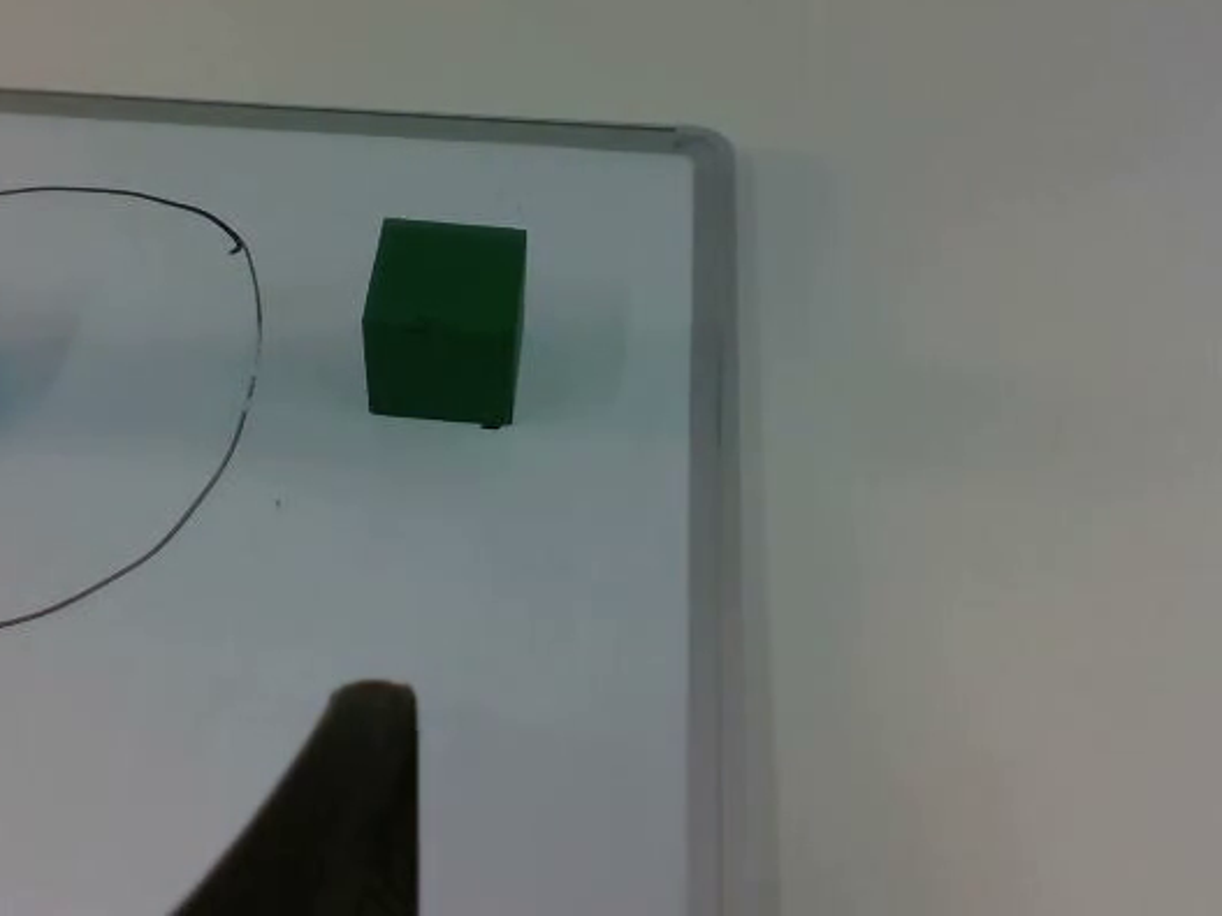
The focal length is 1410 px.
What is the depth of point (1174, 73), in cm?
62.2
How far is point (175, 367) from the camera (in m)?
0.506
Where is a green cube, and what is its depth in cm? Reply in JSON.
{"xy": [446, 321], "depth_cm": 44.9}
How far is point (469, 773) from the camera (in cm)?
40.0
